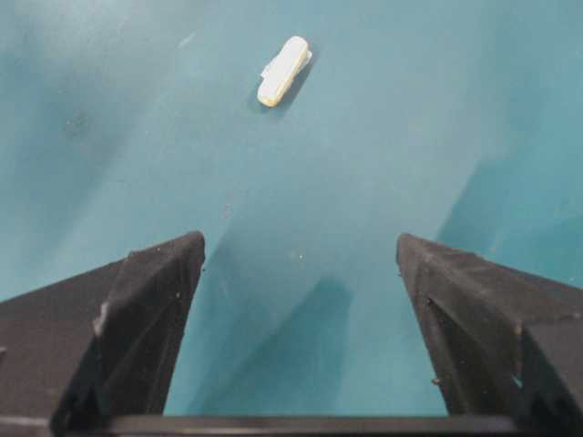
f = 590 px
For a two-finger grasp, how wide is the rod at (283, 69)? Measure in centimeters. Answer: 1.0
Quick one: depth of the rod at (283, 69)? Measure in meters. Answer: 0.190
